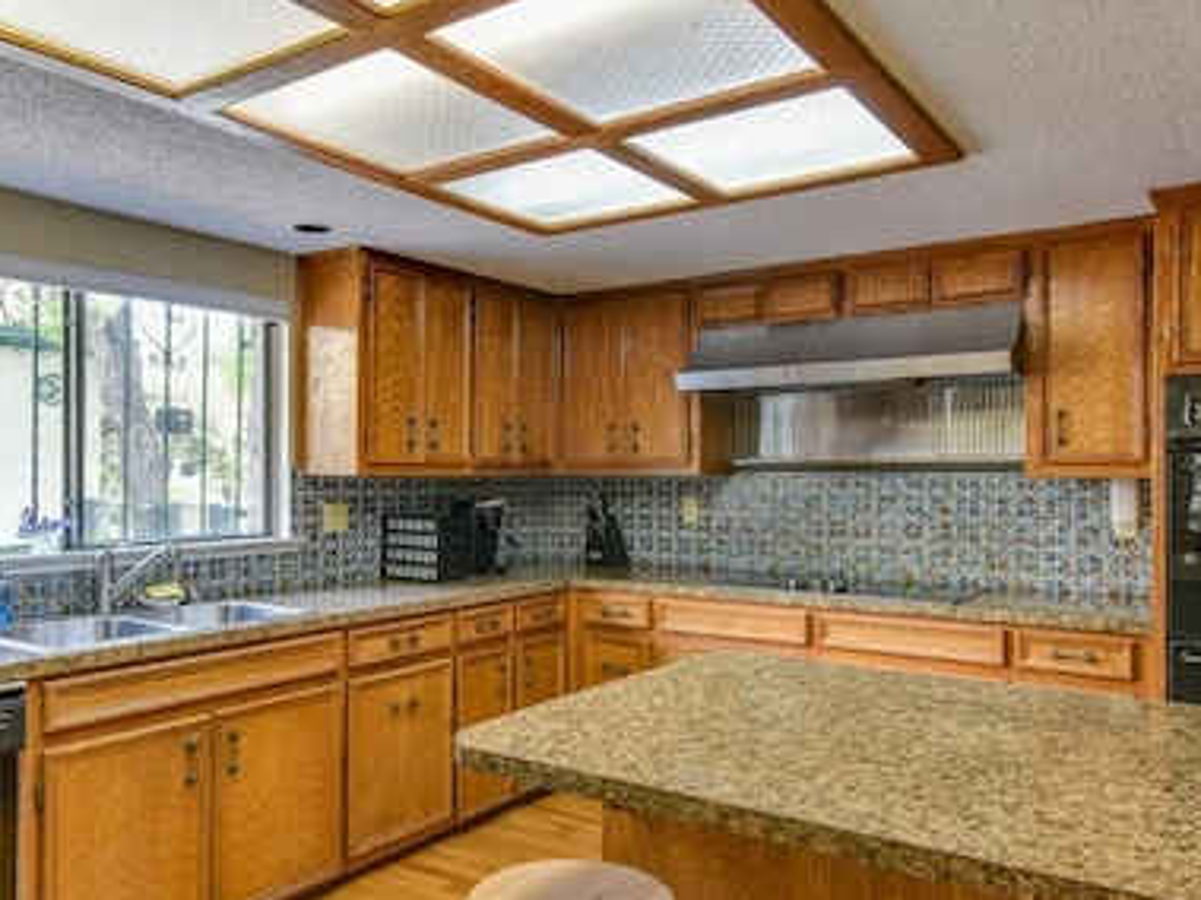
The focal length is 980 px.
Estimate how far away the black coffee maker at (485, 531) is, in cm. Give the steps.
Edge pixels: (485, 498), (485, 574)
Actual size ≈ 34.1 cm
Size in the image = 574 - 498 = 76 px
Depth = focal length * actual size / size in the image = 980 * 34.1 / 76 = 439.7 cm
